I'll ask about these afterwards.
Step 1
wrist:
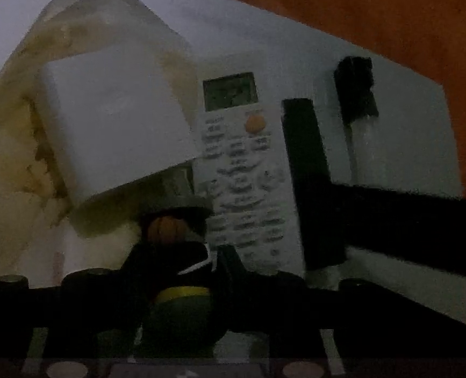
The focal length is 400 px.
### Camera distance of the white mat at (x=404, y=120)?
12.7 in

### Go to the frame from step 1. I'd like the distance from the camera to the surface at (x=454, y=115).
15.4 in

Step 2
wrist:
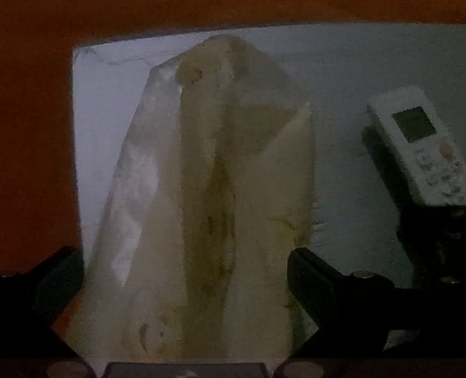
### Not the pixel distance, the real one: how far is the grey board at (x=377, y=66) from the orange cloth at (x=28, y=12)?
10.4 in

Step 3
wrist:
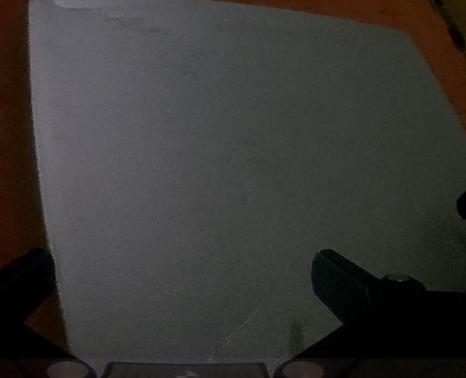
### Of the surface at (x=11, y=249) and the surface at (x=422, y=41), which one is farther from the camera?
The surface at (x=422, y=41)

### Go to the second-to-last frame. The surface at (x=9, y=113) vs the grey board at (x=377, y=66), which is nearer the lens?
The surface at (x=9, y=113)

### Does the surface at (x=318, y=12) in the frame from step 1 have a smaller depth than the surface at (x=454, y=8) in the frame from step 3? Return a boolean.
True

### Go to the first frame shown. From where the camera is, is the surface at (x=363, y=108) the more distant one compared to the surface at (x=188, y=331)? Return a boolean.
True

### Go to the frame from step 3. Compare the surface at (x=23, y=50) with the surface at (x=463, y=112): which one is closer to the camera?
The surface at (x=23, y=50)

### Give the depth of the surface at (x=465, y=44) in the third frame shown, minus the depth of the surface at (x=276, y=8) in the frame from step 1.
20.7 in

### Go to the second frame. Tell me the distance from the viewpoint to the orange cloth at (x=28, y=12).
10.1 in

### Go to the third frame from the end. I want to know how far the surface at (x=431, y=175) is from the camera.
12.5 in

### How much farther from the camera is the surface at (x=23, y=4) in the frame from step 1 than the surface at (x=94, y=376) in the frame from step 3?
5.9 in

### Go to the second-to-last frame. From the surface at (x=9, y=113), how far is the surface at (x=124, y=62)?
3.3 in

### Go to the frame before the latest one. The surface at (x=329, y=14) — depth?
11.7 in

